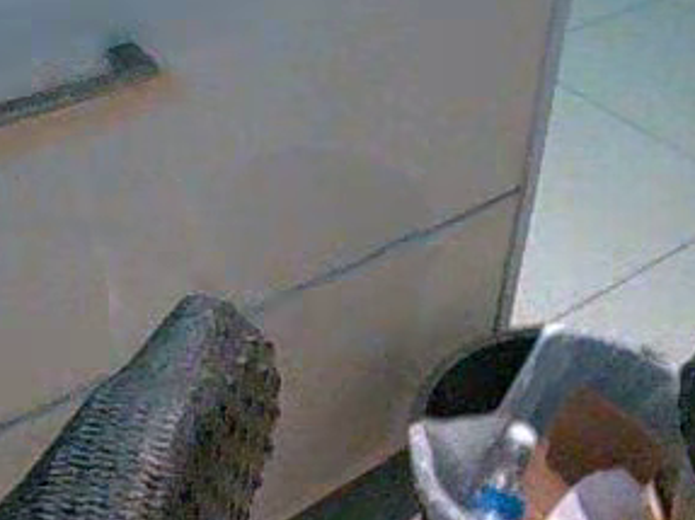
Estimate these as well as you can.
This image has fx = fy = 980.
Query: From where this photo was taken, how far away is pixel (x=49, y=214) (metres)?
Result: 0.513 metres
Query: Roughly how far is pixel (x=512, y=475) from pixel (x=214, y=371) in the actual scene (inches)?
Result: 28.9 inches
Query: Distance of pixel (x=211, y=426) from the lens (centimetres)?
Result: 8.1 centimetres
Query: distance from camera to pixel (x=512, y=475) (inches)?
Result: 31.0 inches
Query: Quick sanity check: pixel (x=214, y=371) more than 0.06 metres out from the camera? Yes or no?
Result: Yes
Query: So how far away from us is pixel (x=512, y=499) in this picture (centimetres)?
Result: 77.3 centimetres
